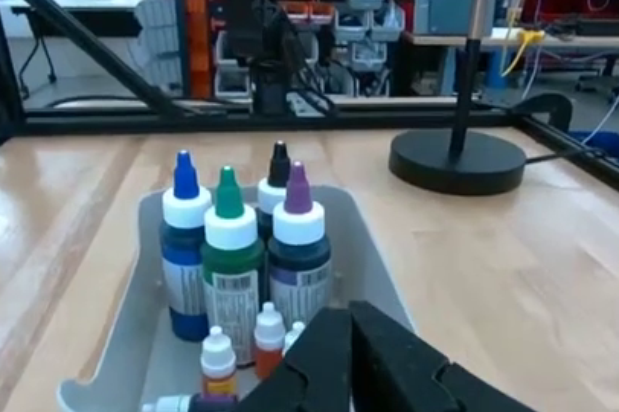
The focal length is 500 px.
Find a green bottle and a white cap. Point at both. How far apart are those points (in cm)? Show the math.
Green bottle: at (234, 246), depth ≈ 25.1 cm
White cap: at (217, 359), depth ≈ 24.9 cm
Gap across the image ≈ 5.8 cm
Depth gap = 25.1 − 24.9 = 0.2 cm
Straight-line distance = √(gap across the image² + depth gap²) = √(5.8² + 0.2²) = 5.8 cm
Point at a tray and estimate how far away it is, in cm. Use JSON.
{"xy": [147, 370], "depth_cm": 28.6}
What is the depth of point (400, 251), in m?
0.421
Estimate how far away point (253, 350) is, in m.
0.283
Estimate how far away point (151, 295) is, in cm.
31.1
